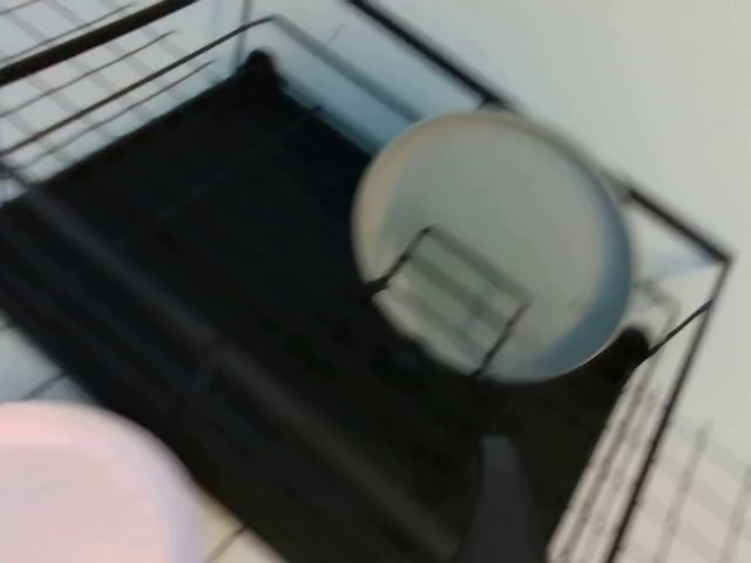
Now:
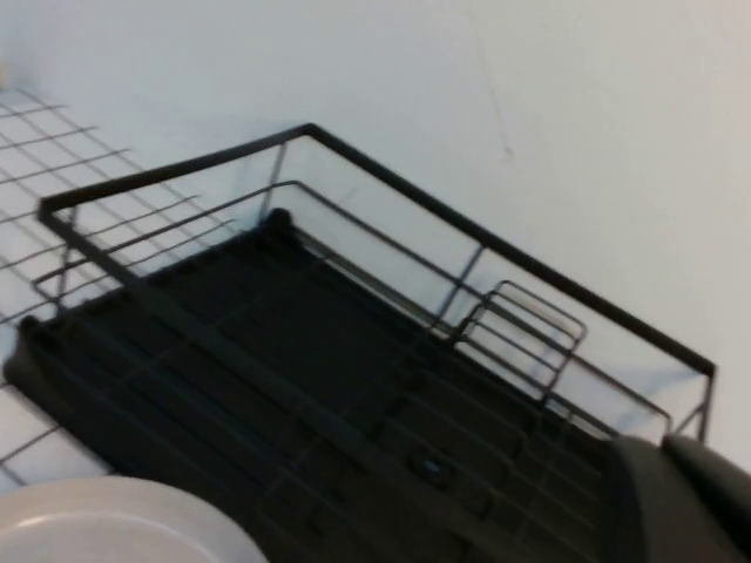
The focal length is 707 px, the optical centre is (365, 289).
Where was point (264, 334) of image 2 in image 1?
[234, 210]
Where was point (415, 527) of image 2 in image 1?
[379, 426]
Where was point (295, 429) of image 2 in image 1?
[259, 323]
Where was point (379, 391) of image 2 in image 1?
[357, 274]
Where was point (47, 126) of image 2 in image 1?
out of view
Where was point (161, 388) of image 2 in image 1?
[113, 282]
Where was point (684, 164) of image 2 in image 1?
[728, 23]
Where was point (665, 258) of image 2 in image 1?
[693, 134]
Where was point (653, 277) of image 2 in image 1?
[676, 154]
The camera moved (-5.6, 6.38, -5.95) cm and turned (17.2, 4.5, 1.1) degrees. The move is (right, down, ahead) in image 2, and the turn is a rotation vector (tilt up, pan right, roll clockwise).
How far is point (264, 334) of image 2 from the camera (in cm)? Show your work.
In image 1: (234, 210)
Lens distortion: small
With the camera's turn undone = (234, 210) rotated by (-17.2, -4.5, -1.1) degrees = (174, 428)
Disparity in y = 428 - 334 = 94 px
Pixels from centre = 428 - 289 = 139 px
Depth = (focal length * move down - pixels from centre * move ahead) / disparity = (707 * 6.38 - 139 * (-5.95)) / 94 = (4510.66 - (-827.05)) / 94 = 5337.71 / 94 = 56.8 cm
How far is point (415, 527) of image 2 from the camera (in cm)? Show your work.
In image 1: (379, 426)
Lens distortion: small
With the camera's turn undone = (379, 426) rotated by (-17.2, -4.5, -1.1) degrees = (327, 668)
Disparity in y = 668 - 527 = 141 px
Pixels from centre = 668 - 289 = 379 px
Depth = (focal length * move down - pixels from centre * move ahead) / disparity = (707 * 6.38 - 379 * (-5.95)) / 141 = (4510.66 - (-2255.05)) / 141 = 6765.71 / 141 = 48.0 cm
